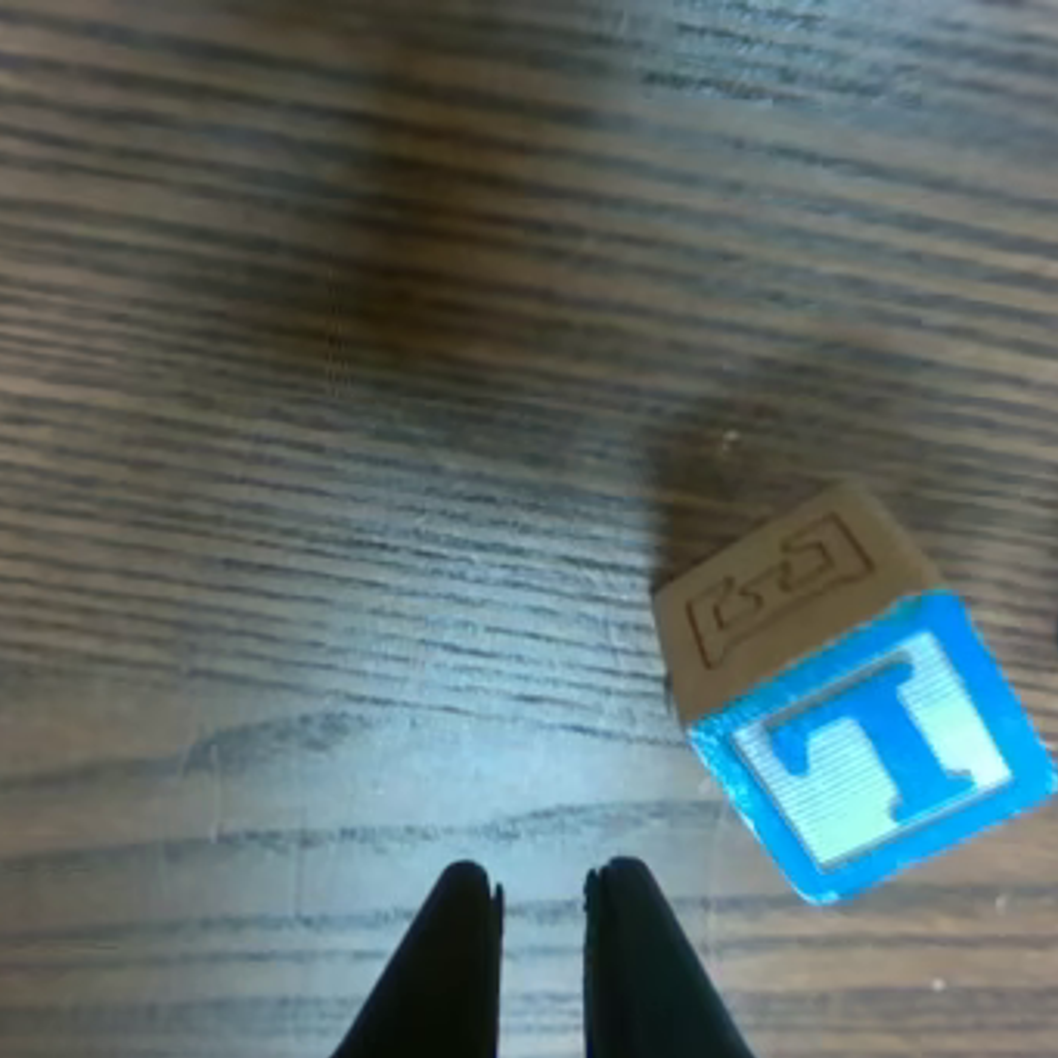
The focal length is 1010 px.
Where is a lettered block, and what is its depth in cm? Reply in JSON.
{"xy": [867, 743], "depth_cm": 10.3}
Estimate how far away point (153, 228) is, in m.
0.111
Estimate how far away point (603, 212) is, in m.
0.110
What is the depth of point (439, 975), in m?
0.071
